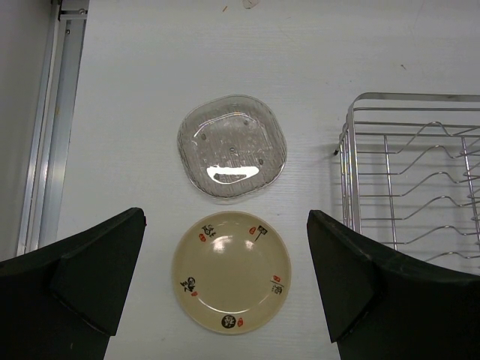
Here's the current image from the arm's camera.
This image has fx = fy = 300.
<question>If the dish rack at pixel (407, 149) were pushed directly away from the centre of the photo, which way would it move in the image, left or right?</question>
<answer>Right.</answer>
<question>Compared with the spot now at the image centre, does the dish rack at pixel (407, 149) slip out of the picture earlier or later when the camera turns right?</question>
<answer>Later.</answer>
